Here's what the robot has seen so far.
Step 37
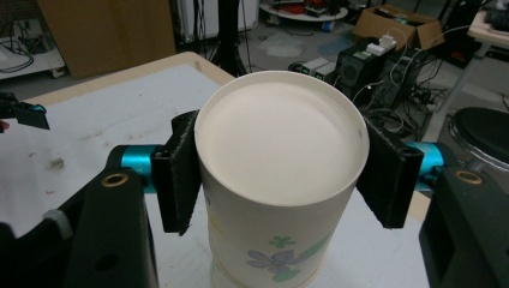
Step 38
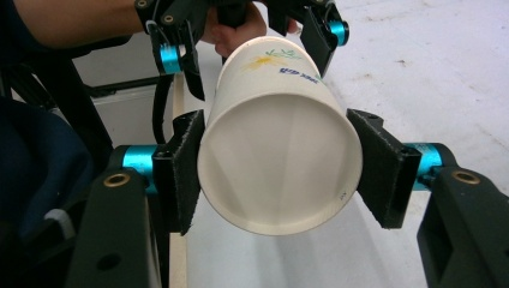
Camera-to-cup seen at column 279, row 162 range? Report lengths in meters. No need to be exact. approx. 0.08 m
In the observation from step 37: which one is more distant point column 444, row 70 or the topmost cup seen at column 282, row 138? point column 444, row 70
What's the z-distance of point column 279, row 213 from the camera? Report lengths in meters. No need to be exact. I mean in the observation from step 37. approx. 0.07 m
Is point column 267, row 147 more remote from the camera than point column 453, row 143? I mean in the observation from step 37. no
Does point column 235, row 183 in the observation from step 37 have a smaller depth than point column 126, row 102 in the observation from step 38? yes
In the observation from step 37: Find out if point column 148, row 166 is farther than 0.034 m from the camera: yes
